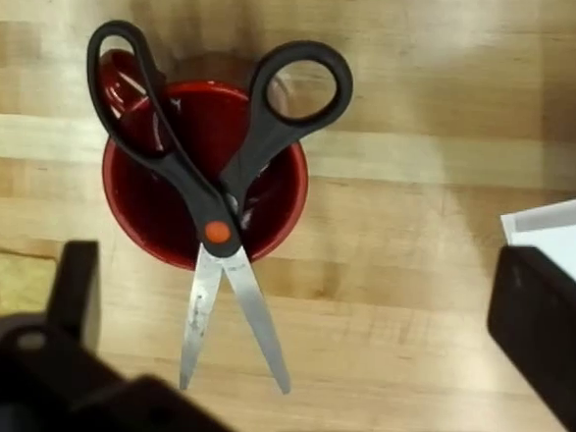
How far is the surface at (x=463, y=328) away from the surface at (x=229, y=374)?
5.6 inches
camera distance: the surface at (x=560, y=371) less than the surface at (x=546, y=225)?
yes
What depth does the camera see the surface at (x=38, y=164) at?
15.7 inches
